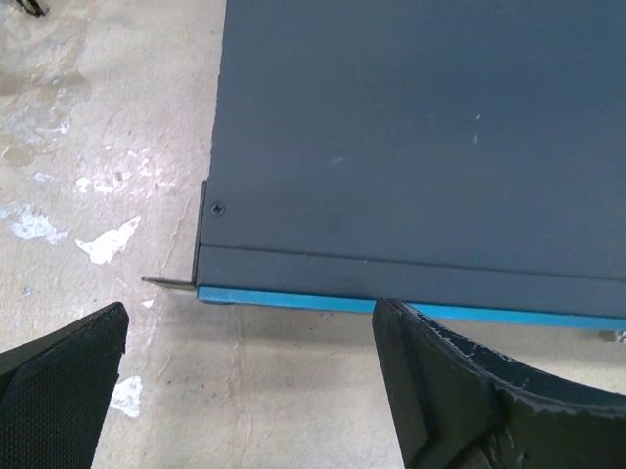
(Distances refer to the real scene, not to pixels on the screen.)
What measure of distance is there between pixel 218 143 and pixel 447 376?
0.390ft

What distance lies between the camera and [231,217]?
0.522 ft

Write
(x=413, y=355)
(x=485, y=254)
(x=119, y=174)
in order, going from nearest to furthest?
(x=413, y=355)
(x=485, y=254)
(x=119, y=174)

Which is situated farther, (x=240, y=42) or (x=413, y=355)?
(x=240, y=42)

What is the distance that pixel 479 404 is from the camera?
0.256 ft

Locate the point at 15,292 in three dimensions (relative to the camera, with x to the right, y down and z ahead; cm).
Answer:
(-13.6, 2.6, 17.9)

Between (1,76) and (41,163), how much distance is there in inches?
2.04

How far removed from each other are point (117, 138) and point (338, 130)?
4.38 inches

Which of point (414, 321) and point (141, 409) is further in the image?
point (141, 409)

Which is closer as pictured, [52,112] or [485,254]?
[485,254]

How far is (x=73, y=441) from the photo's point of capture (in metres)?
0.10

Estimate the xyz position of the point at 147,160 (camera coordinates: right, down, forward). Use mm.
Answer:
(-82, -37, 202)

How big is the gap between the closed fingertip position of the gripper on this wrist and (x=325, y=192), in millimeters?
53

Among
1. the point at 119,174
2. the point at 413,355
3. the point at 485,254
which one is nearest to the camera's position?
the point at 413,355

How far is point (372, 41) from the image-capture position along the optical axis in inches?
7.30

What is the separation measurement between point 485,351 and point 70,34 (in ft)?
0.78

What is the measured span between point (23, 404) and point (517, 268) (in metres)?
0.17

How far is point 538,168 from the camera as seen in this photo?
0.610ft

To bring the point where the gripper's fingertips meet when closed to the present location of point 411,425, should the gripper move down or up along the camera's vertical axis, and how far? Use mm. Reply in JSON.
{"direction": "down", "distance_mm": 25}

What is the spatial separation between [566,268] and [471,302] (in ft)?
0.15

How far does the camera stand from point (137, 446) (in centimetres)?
17.6

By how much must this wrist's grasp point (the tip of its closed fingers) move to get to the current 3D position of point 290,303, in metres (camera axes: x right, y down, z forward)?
(0.011, 0.000, 0.011)

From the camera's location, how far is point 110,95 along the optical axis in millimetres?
205

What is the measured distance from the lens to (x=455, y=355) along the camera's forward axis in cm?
9.5

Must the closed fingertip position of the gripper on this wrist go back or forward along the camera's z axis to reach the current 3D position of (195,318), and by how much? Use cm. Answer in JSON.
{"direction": "forward", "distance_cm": 4.4}

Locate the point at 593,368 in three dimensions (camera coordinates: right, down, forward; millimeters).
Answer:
(139, 67, 218)

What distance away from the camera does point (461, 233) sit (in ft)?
0.57
